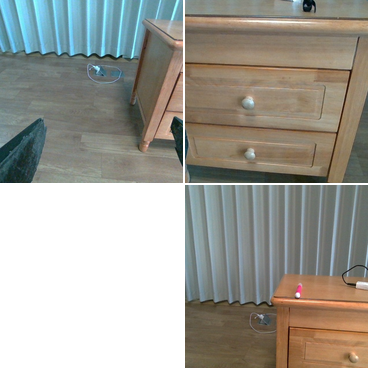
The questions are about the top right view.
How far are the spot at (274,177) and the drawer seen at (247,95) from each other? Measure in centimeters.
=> 35.3 centimeters
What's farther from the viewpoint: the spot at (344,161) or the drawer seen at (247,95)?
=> The spot at (344,161)
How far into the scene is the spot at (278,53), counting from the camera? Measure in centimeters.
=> 40.1 centimeters
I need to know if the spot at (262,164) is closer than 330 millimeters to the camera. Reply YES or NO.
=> NO
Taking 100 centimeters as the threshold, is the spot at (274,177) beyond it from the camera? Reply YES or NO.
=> NO
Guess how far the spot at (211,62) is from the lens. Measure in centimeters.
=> 42.0 centimeters
